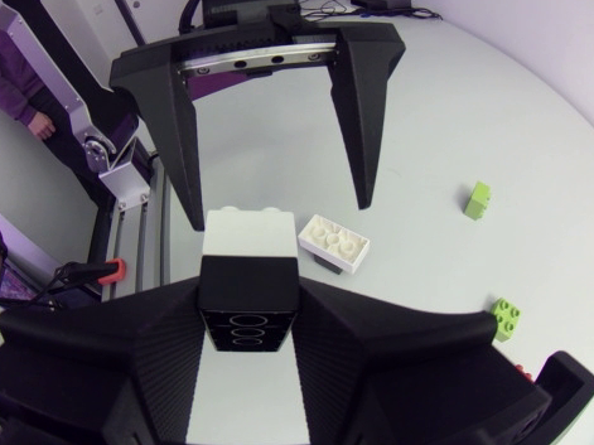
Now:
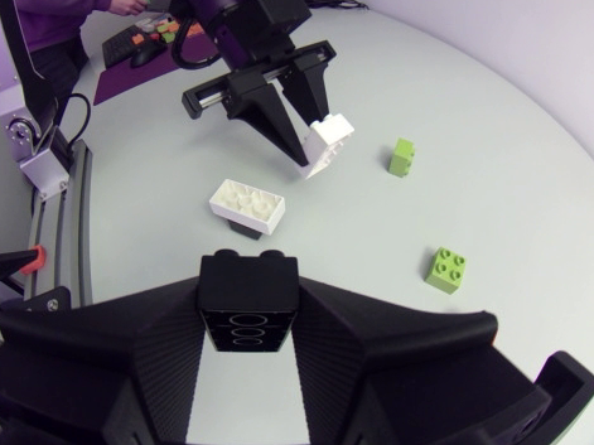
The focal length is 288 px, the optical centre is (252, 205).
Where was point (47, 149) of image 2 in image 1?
[126, 162]
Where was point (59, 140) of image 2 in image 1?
[140, 151]
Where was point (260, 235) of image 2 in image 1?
[341, 271]
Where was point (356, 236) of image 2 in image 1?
[429, 279]
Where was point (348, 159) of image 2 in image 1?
[429, 197]
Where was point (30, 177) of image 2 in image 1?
[109, 186]
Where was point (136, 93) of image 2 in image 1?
[215, 101]
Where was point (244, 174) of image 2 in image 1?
[328, 204]
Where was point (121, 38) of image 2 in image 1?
hidden
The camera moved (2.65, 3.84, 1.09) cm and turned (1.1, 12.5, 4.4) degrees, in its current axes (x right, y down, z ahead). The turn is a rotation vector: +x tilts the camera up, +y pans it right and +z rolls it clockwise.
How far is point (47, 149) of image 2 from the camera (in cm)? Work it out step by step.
Same point in image 1: (126, 162)
Lens distortion: too large to triangulate
Estimated depth ≈ 30.2 cm
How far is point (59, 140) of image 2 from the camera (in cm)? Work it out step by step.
Same point in image 1: (140, 151)
Lens distortion: too large to triangulate
Estimated depth ≈ 33.9 cm
